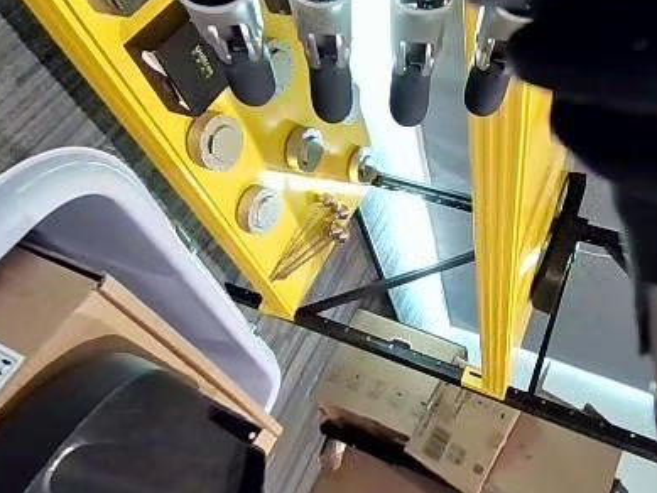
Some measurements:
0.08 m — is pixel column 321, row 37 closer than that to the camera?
no
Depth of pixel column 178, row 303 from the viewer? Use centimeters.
Roughly 45.9 cm.
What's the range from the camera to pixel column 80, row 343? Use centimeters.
Its depth is about 33.6 cm.
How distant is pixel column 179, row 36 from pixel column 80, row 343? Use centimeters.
Looks like 43.4 cm.
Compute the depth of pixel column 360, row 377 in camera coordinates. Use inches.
It's roughly 71.9 in from the lens.
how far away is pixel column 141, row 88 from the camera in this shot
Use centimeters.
About 66.2 cm from the camera.
